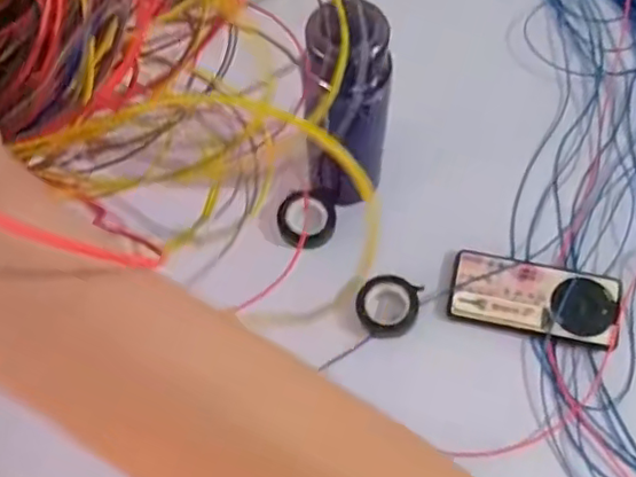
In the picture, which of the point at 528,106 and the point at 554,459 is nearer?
the point at 554,459

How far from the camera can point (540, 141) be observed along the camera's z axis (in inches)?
29.67

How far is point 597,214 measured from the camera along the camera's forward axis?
2.329ft

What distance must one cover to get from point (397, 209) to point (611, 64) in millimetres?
309

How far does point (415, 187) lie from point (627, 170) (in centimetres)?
22.8

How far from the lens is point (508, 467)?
620 millimetres

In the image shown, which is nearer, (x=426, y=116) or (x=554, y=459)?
(x=554, y=459)

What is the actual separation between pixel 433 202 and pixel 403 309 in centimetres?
13.1

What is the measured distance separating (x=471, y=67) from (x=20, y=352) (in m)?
0.683

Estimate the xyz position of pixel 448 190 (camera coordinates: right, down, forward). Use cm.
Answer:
(14.2, -5.1, 73.4)

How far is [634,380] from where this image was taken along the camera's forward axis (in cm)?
64.5

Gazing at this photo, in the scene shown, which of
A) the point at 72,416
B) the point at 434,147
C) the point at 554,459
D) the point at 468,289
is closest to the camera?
the point at 72,416

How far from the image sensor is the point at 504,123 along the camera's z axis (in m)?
0.766

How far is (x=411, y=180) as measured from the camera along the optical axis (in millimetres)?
735

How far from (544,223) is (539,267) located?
0.061 meters

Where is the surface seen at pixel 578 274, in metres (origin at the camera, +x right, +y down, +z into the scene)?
(0.258, 0.036, 0.669)

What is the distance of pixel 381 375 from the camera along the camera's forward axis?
2.136ft

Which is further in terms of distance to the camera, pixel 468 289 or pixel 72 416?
pixel 468 289

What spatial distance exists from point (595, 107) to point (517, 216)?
16.6cm

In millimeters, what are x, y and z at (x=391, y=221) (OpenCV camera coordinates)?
(78, -17, 716)

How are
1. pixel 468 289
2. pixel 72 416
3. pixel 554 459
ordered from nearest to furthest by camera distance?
pixel 72 416 → pixel 554 459 → pixel 468 289

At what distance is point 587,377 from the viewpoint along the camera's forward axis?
0.640m

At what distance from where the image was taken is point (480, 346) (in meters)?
0.658
